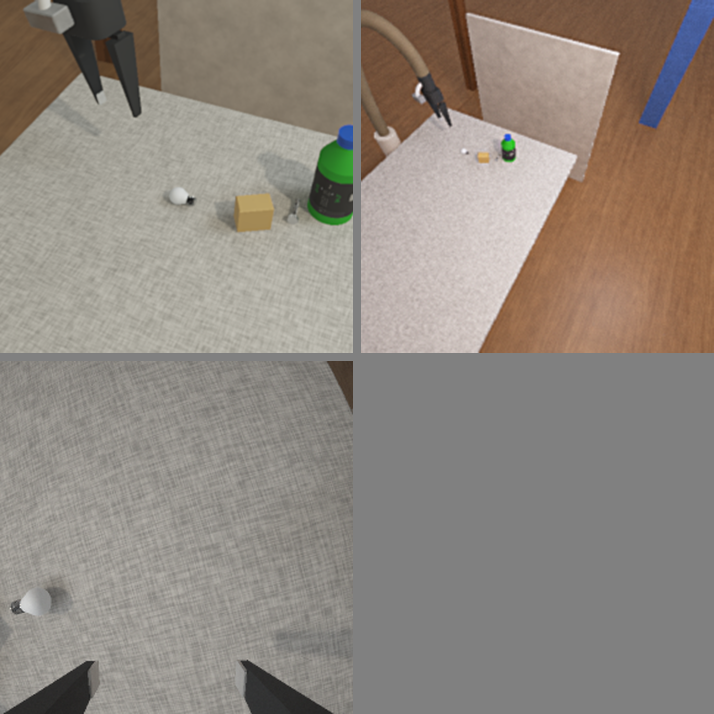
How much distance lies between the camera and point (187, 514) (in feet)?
0.76

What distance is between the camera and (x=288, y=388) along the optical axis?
0.731 feet

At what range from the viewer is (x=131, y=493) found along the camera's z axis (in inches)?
9.42

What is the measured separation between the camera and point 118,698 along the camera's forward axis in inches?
9.33

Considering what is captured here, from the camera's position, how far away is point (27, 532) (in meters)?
0.25

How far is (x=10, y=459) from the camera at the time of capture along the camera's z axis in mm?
258
